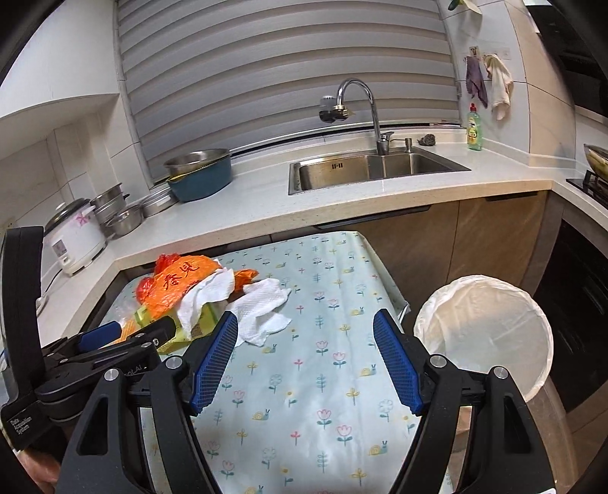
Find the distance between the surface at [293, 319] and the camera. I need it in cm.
The camera is 34.6 centimetres from the surface at [293, 319].
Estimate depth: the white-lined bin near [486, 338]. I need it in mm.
It's roughly 362 millimetres from the lens.
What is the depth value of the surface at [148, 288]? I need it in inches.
Roughly 17.2 inches.
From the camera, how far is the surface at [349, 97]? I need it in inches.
Its depth is about 34.7 inches.
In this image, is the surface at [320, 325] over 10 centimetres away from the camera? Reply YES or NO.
YES
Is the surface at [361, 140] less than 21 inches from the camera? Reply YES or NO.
NO
